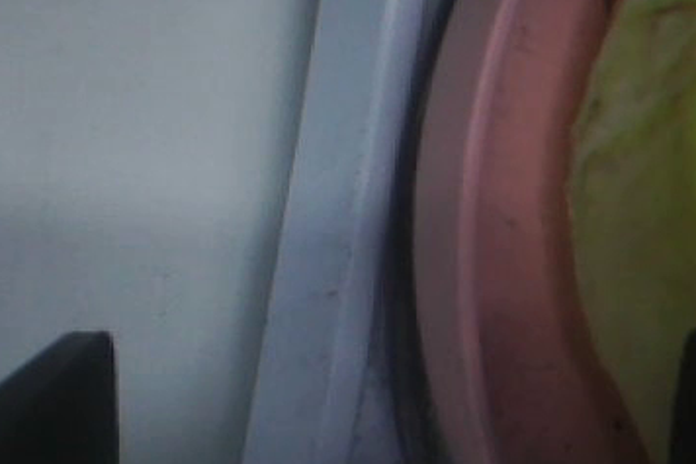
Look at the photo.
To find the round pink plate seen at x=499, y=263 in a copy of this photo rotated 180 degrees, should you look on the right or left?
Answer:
Left.
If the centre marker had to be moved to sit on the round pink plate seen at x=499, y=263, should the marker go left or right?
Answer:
Right.
